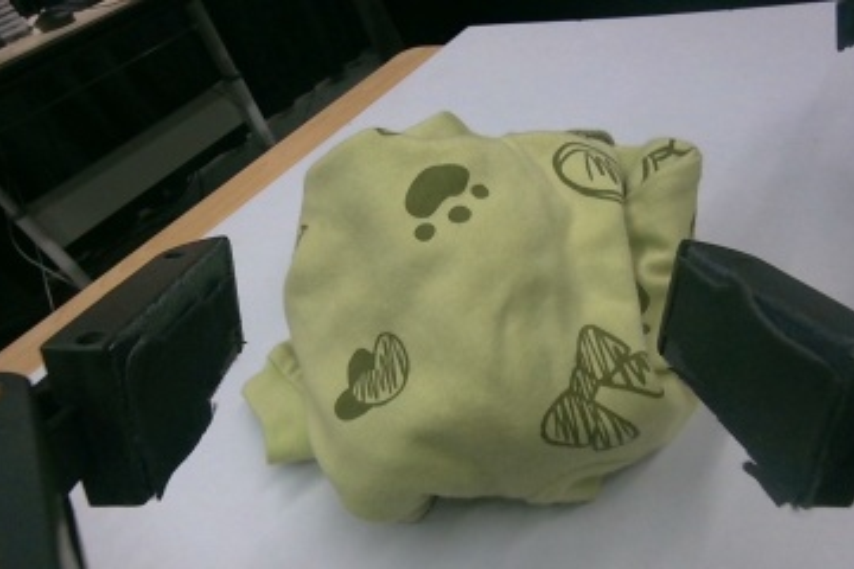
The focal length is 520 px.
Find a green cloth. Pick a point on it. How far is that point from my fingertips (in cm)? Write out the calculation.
Where the fingertips would meet: pixel (461, 293), depth ~ 11.2 cm
Green cloth: pixel (466, 380), depth ~ 15.1 cm
Forward = object depth - fingertip depth = 15.1 - 11.2 = 3.9 cm
Right of the fingertips ~ 0.5 cm
Down from the fingertips ~ 2.6 cm
Straight-line distance = sqrt(forward**2 + right**2 + down**2) = sqrt(3.9**2 + 0.5**2 + 2.6**2) = 4.7 cm
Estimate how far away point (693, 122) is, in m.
0.31
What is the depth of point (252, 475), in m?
0.22
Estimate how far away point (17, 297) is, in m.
1.53
